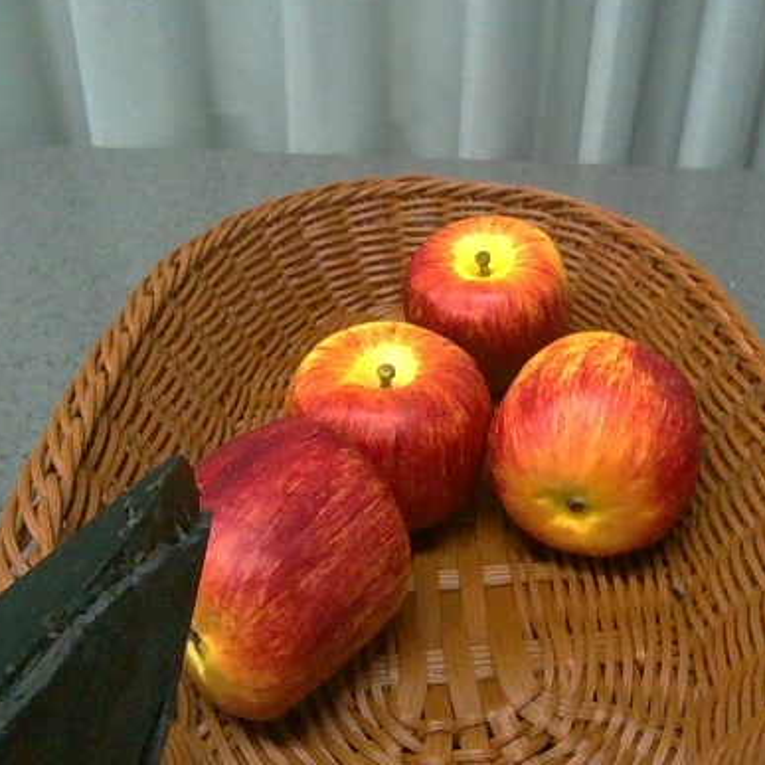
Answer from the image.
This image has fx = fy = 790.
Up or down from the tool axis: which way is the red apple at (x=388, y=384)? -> down
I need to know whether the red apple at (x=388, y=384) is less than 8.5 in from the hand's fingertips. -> Yes.
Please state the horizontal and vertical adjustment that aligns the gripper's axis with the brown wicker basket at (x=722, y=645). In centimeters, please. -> 7.2 to the right, 12.9 down
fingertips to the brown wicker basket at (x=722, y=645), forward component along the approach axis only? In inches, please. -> 2.7
